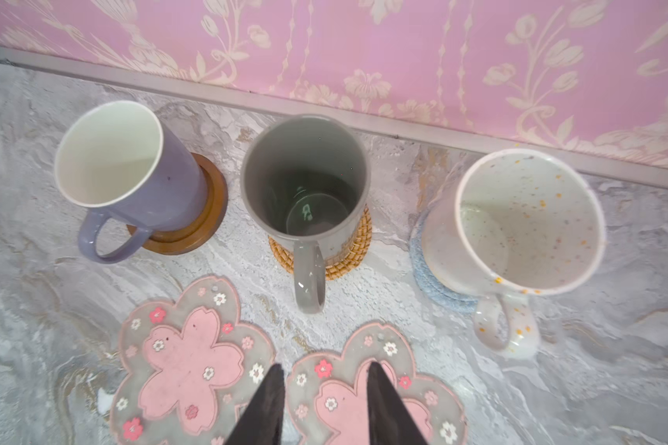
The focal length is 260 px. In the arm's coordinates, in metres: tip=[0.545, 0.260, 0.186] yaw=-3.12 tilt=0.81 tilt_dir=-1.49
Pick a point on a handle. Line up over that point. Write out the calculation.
Handle: pixel (522, 344)
Spot straight below the gripper: (331, 345)
Gap right in the picture: about 0.115 m
Gap up in the picture: about 0.007 m
Picture right, in the arm's axes = (cos(yaw), sin(yaw)) = (cos(-3.12), sin(-3.12)) = (-1.000, -0.022)
Picture up, in the arm's axes = (-sin(yaw), cos(yaw)) = (0.022, -1.000)
Move = gap right * picture right + gap up * picture up = 0.115 * (-1.000, -0.022) + 0.007 * (0.022, -1.000) = (-0.115, -0.010) m
Target = tip + move = (0.545, 0.260) + (-0.115, -0.010) = (0.430, 0.250) m
Distance to move = sqrt((-0.115)^2 + (-0.010)^2) = 0.115 m
Already lined up (within 0.02 m)? 0.115 >= 0.02, so no
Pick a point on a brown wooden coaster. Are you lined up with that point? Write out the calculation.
Brown wooden coaster: pixel (175, 242)
Spot straight below the gripper: (331, 345)
Gap right in the picture: about -0.160 m
Gap up in the picture: about 0.093 m
Picture right, in the arm's axes = (cos(yaw), sin(yaw)) = (cos(-3.12), sin(-3.12)) = (-1.000, -0.022)
Picture up, in the arm's axes = (-sin(yaw), cos(yaw)) = (0.022, -1.000)
Move = gap right * picture right + gap up * picture up = -0.160 * (-1.000, -0.022) + 0.093 * (0.022, -1.000) = (0.162, -0.089) m
Target = tip + move = (0.545, 0.260) + (0.162, -0.089) = (0.707, 0.171) m
Distance to move = sqrt(0.162^2 + (-0.089)^2) = 0.185 m
Lined up (within 0.02 m)? 0.185 >= 0.02, so no
